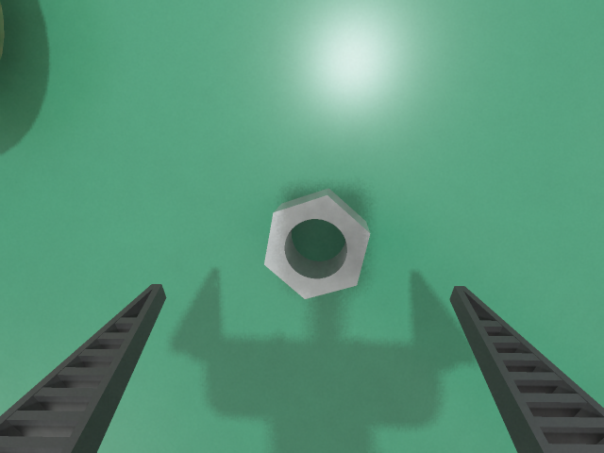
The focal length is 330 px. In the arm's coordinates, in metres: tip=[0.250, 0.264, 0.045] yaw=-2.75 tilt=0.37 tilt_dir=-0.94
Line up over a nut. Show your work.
Nut: at (309, 270)
Where the gripper would land: (318, 238)
Offset right in the image ≈ -0.003 m
Offset up in the image ≈ -0.011 m
Image right, in the arm's axes = (cos(yaw), sin(yaw)) = (cos(-2.75), sin(-2.75)) = (-0.924, -0.382)
Image up, in the arm's axes = (-sin(yaw), cos(yaw)) = (0.382, -0.924)
Move = offset right · image right + offset up · image up = -0.003 · (-0.924, -0.382) + (-0.011) · (0.382, -0.924) = (-0.001, 0.011) m
Target = tip + move = (0.250, 0.264) + (-0.001, 0.011) = (0.249, 0.275) m
Length of the move = √((-0.001)² + 0.011²) = 0.011 m
Already lined up (within 0.02 m)? 0.011 < 0.02, so yes
